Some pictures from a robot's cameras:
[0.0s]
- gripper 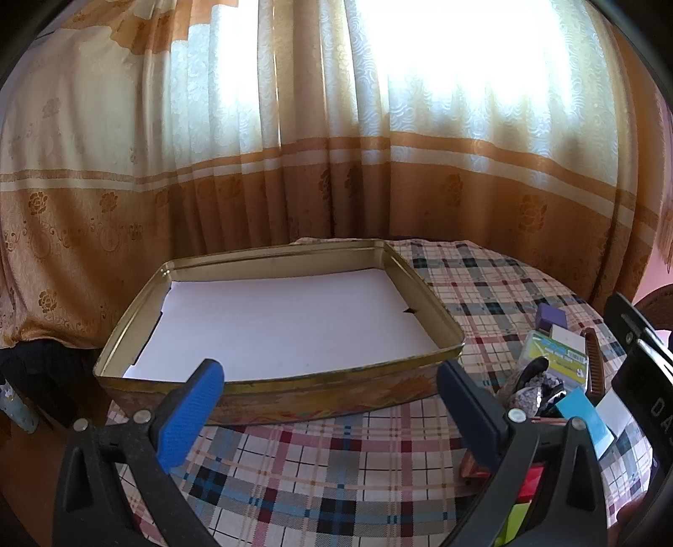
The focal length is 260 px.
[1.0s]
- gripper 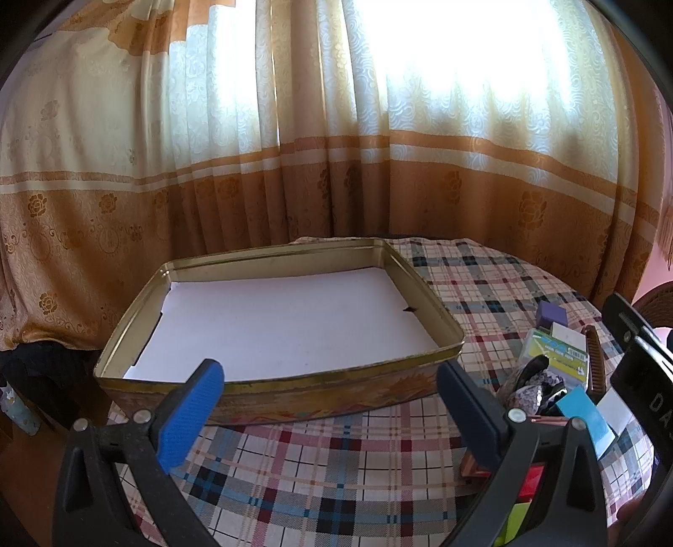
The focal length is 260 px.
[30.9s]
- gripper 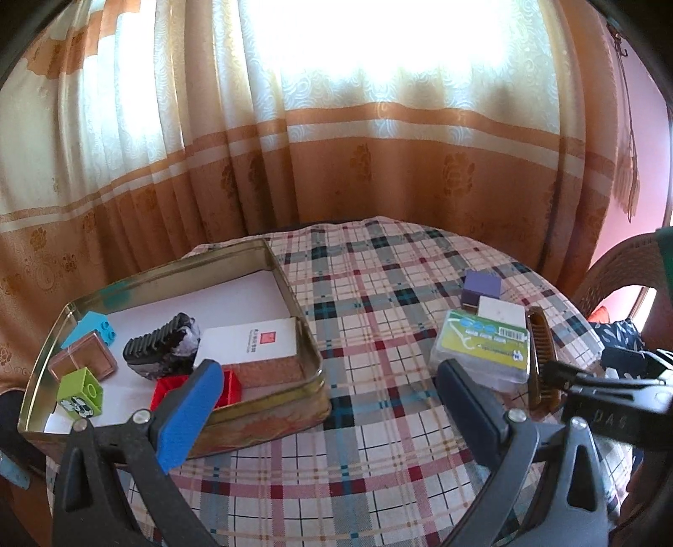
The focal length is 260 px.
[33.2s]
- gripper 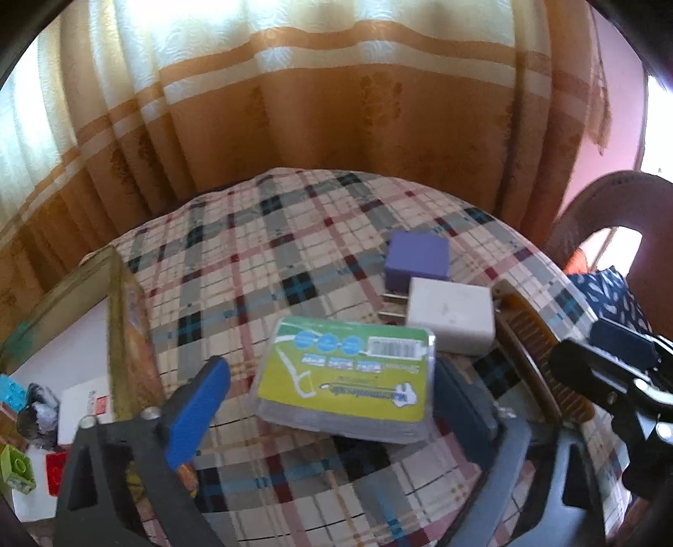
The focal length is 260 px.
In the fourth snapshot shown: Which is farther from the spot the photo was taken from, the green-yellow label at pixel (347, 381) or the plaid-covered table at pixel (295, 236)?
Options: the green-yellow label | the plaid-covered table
the plaid-covered table
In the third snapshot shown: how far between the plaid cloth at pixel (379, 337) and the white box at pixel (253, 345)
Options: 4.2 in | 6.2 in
4.2 in
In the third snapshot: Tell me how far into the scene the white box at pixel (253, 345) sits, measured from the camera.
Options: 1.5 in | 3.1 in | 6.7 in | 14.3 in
6.7 in
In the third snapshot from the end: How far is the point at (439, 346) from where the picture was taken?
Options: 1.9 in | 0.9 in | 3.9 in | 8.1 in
8.1 in
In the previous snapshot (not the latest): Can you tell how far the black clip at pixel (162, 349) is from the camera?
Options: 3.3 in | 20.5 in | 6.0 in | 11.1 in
6.0 in
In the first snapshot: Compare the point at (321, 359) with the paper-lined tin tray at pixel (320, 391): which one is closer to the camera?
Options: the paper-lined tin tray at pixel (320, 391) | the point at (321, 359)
the paper-lined tin tray at pixel (320, 391)
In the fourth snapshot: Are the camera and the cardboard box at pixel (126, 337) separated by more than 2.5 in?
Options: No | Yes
Yes
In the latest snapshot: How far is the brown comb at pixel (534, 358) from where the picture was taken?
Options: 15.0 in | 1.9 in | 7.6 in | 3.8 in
3.8 in
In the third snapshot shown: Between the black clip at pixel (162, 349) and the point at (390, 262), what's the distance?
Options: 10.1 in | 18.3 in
10.1 in
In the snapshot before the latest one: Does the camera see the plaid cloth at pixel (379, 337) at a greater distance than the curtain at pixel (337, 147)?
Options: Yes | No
No
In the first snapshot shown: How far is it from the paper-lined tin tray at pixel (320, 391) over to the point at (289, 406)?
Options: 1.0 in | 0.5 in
1.0 in
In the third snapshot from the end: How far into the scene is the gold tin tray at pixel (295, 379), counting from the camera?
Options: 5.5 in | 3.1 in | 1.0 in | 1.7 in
5.5 in
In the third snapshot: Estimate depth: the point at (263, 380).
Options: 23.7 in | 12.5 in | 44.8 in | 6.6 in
6.6 in
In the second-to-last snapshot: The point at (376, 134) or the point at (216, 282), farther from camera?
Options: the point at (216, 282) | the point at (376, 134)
the point at (376, 134)
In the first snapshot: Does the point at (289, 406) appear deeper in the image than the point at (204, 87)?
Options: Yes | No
No
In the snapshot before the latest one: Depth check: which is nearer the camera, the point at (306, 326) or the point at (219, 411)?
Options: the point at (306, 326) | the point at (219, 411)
the point at (219, 411)
